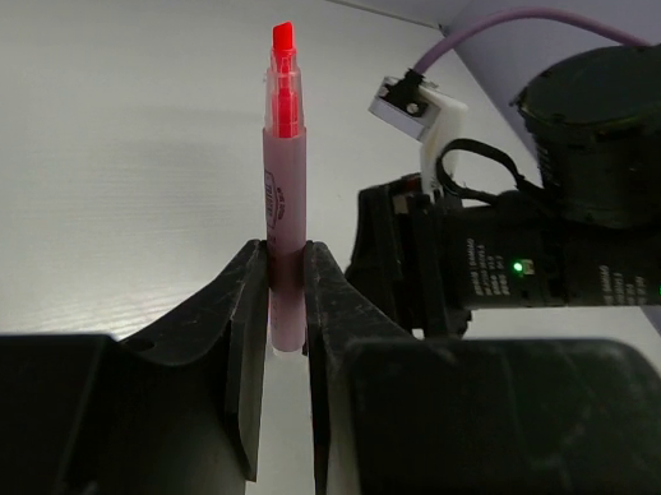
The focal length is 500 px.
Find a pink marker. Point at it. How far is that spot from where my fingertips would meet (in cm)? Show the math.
Where the fingertips would meet: pixel (286, 250), depth ≈ 14.9 cm
Pink marker: pixel (283, 134), depth ≈ 12.1 cm
Ahead = object depth - fingertip depth = 12.1 - 14.9 = -2.8 cm
Right of the fingertips ≈ 0.0 cm
Down from the fingertips ≈ -3.1 cm
Distance = sqrt(ahead^2 + right^2 + down^2) = sqrt((-2.8)^2 + 0.0^2 + (-3.1)^2) = 4.2 cm
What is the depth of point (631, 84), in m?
0.18
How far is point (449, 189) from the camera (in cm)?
27.2
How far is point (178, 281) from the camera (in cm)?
34.5
